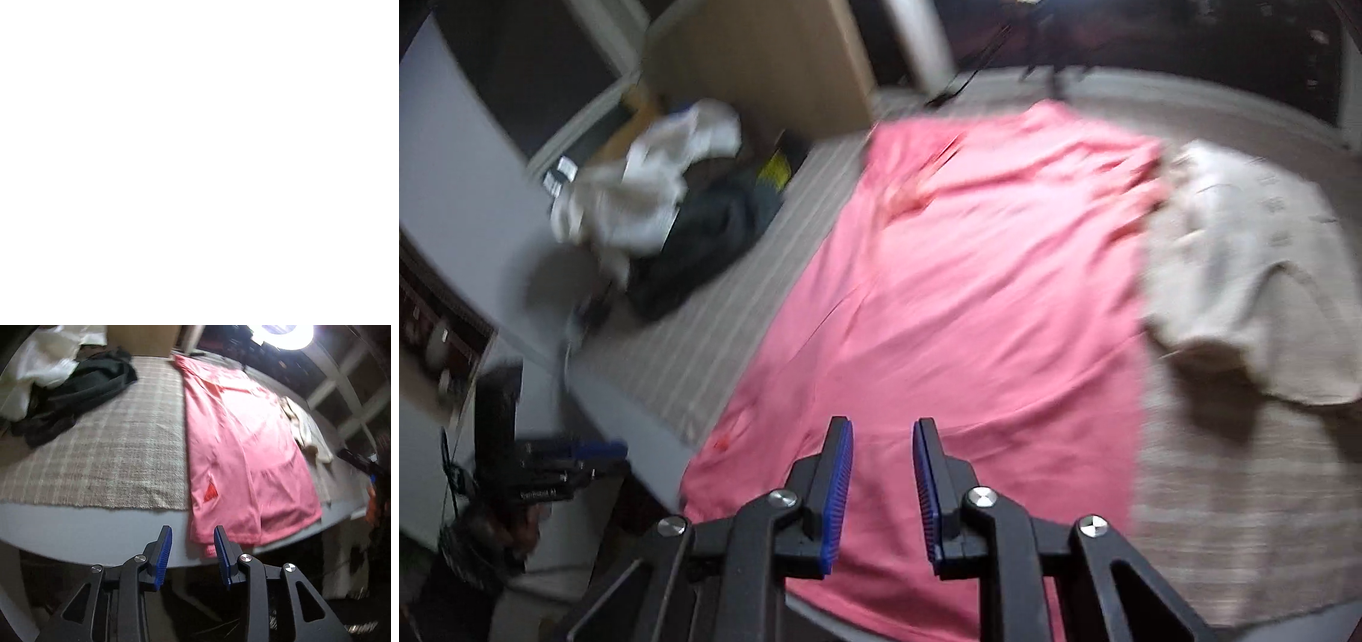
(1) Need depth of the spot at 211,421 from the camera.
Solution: 300 mm
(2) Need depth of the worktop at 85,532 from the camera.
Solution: 168 mm
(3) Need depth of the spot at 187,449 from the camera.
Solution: 264 mm
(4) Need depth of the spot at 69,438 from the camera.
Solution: 203 mm
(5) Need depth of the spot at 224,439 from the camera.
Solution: 290 mm
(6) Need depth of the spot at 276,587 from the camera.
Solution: 63 mm
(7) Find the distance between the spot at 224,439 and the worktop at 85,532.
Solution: 299 mm
